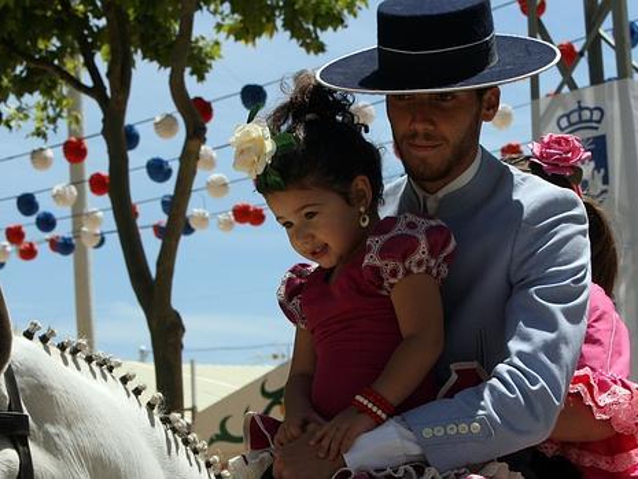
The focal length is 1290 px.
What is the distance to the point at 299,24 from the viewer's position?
9070mm

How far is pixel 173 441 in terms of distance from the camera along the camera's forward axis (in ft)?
7.33

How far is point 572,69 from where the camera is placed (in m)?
8.53

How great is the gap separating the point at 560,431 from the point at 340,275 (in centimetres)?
56

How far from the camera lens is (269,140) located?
100 inches

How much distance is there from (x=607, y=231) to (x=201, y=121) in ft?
16.9

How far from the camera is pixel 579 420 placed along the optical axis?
8.55 ft

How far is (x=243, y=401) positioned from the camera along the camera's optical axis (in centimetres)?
1504

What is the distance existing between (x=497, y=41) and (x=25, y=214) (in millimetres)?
12008

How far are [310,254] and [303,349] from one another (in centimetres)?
29

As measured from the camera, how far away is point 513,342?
7.84 feet

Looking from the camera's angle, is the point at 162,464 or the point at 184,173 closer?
the point at 162,464

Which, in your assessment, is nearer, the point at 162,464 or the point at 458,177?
the point at 162,464

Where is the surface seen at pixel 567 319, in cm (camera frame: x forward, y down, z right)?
(242, 15, 47)

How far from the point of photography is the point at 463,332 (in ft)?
8.50

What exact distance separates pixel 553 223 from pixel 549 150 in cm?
98

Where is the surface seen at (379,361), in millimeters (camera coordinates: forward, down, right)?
(2555, 242, 120)

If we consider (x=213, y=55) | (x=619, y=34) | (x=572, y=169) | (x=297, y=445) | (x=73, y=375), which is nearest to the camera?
(x=73, y=375)

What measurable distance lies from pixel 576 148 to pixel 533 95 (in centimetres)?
509

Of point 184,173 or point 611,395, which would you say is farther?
point 184,173

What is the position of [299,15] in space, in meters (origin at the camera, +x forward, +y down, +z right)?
(9.03, -1.57, -0.13)

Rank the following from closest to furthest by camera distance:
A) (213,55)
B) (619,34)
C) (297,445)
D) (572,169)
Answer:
(297,445) < (572,169) < (619,34) < (213,55)

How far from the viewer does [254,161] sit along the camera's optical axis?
2.53m
